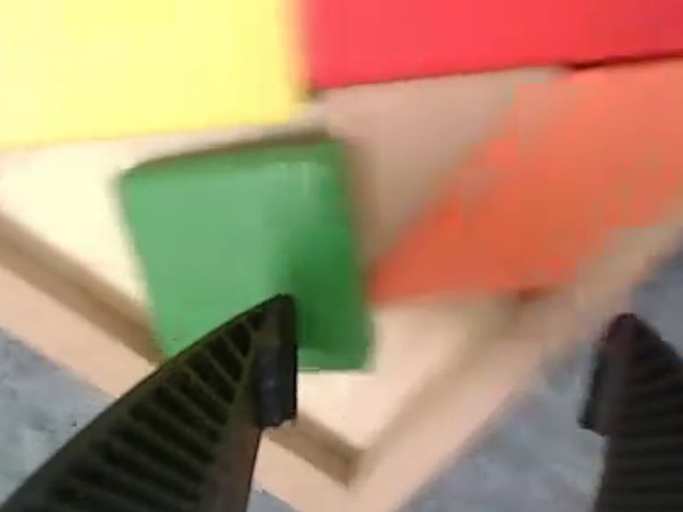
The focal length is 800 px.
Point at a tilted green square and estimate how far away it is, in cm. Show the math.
Position in the image: (245, 238)
Edge pixels: (144, 277), (359, 245)
Apparent size = sqrt((359 - 144)**2 + (277 - 245)**2) = 217 px
Actual size ~ 3.6 cm
Distance from the camera = focal length * actual size / apparent size = 800 * 3.6 / 217 = 13.3 cm
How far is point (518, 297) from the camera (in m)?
0.139
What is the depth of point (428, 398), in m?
0.142
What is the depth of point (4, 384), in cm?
14.7
